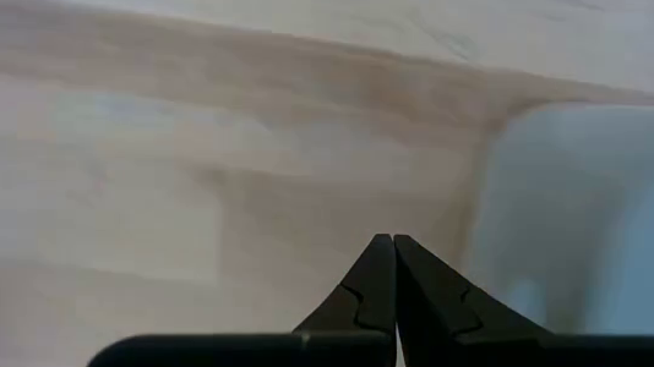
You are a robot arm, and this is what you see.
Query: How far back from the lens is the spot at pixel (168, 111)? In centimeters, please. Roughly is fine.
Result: 14cm.
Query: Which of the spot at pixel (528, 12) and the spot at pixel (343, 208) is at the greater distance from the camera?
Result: The spot at pixel (343, 208).
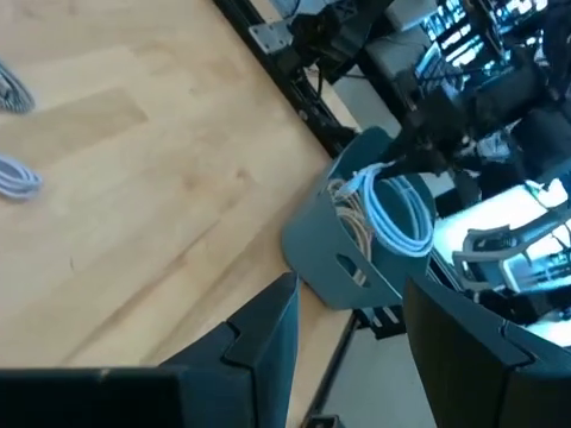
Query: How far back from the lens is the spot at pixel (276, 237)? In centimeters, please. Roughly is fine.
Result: 53cm.
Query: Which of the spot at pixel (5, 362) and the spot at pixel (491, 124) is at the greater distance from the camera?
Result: The spot at pixel (491, 124).
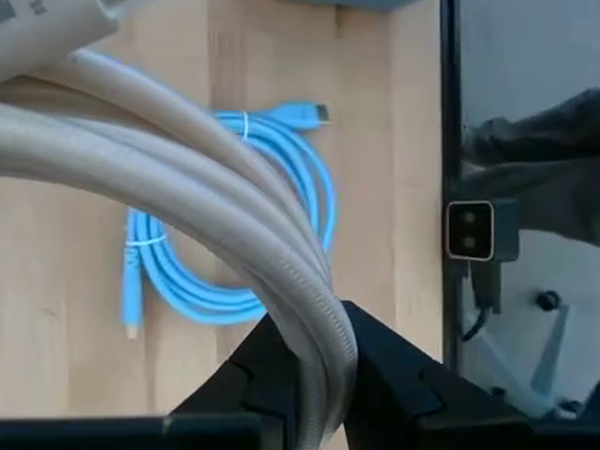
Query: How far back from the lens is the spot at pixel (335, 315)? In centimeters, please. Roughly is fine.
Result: 8cm.
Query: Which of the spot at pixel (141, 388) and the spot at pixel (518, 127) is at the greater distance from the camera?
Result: The spot at pixel (518, 127).
